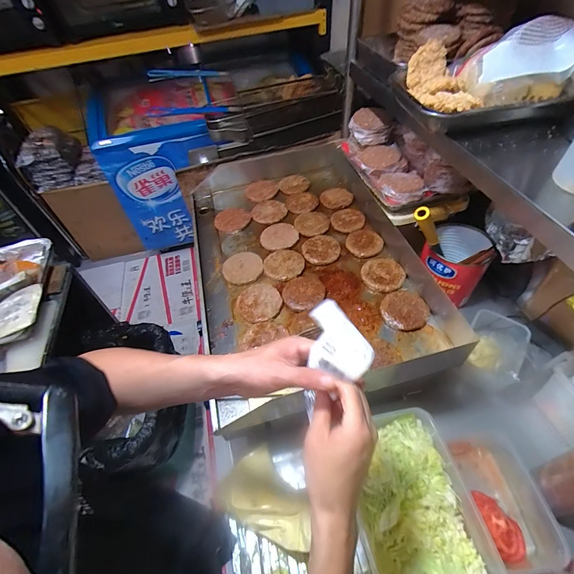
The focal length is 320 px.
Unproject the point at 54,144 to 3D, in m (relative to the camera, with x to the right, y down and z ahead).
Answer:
(-1.102, -0.678, 1.535)

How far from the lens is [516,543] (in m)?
0.54

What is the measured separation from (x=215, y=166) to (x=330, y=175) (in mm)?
349

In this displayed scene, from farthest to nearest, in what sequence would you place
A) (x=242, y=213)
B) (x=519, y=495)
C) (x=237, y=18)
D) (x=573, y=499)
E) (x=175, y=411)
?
(x=237, y=18)
(x=175, y=411)
(x=242, y=213)
(x=519, y=495)
(x=573, y=499)

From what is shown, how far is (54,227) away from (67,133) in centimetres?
50.7

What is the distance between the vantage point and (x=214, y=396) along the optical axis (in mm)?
383

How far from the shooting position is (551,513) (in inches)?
20.81

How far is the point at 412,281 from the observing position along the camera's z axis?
72.4cm

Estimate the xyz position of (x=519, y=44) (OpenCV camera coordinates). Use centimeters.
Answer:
(35.6, -37.1, 49.5)

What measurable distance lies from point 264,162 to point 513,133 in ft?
2.09

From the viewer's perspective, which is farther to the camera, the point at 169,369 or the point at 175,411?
the point at 175,411

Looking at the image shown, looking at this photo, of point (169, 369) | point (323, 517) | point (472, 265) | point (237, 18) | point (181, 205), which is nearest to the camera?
point (323, 517)

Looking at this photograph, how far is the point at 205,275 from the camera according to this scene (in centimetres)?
80.2

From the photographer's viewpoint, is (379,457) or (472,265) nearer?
(379,457)

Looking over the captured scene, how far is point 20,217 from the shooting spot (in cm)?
167.8

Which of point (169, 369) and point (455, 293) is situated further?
point (455, 293)

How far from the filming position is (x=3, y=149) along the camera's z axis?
1.47 meters

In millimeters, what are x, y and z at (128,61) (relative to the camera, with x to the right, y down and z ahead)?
(-701, -994, 1427)

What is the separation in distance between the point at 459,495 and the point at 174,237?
68.43 inches

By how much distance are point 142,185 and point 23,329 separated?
1.02 m

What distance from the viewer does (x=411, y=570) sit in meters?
0.49

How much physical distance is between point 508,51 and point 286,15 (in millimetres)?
1192

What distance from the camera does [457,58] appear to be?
62.0 centimetres
